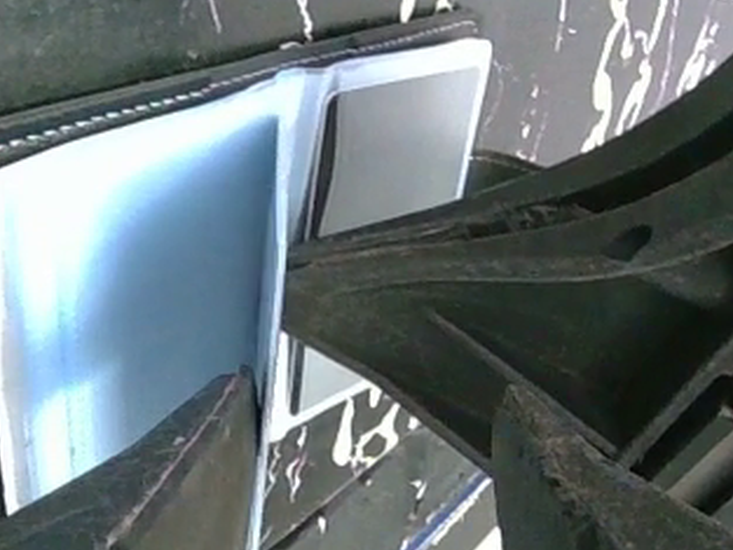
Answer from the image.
(1) Which one's further back, the surface at [443, 5] or the surface at [193, 47]?
Solution: surface at [443, 5]
(2) Which one's further back, the surface at [661, 97] or the surface at [677, 480]?
Solution: surface at [661, 97]
(3) Which one's further back, the surface at [101, 509] or the surface at [572, 335]?
Solution: surface at [572, 335]
